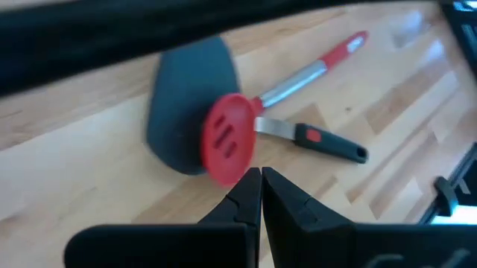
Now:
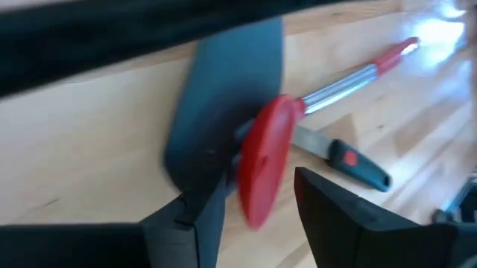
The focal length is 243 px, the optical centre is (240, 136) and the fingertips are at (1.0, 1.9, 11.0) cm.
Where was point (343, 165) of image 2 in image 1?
[310, 143]
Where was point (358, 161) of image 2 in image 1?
[322, 137]
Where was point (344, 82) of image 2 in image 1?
[295, 78]
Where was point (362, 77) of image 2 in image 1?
[311, 71]
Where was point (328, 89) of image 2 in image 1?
[281, 86]
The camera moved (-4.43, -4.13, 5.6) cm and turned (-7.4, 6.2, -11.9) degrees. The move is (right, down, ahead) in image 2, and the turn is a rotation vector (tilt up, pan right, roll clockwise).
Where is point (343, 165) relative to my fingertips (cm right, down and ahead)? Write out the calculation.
In image 1: (310, 143)
Lens distortion: small
Without the rotation = (310, 143) rotated by (7.4, -6.2, 11.9) degrees = (283, 123)
Shift in x = 283 − 343 = -60 px
Pixels from centre = 283 − 240 = 43 px
Depth = (focal length × move right − pixels from centre × move ahead) / shift = (243 × (-4.43) − 43 × 5.6) / (-60) = (-1076.49 − 240.8) / (-60) = -1317.29 / (-60) = 22.0 cm
Right of the camera ≈ 9.5 cm
Down from the camera ≈ 2.7 cm
Offset = (right, down, depth) − fingertips = (9.5, 2.7, 22.0) − (1.0, 1.9, 11.0) = (8.5, 0.8, 11.0) cm
Between the fingers? no
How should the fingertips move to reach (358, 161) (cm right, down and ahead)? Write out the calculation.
In image 1: (322, 137)
Lens distortion: small
Without the rotation = (322, 137) rotated by (7.4, -6.2, 11.9) degrees = (295, 120)
Shift in x = 295 − 358 = -63 px
Pixels from centre = 295 − 240 = 55 px
Depth = (focal length × move right − pixels from centre × move ahead) / shift = (243 × (-4.43) − 55 × 5.6) / (-63) = (-1076.49 − 308) / (-63) = -1384.49 / (-63) = 22.0 cm
Right of the camera ≈ 10.9 cm
Down from the camera ≈ 2.3 cm
Offset = (right, down, depth) − fingertips = (10.9, 2.3, 22.0) − (1.0, 1.9, 11.0) = (9.9, 0.4, 11.0) cm
Between the fingers? no
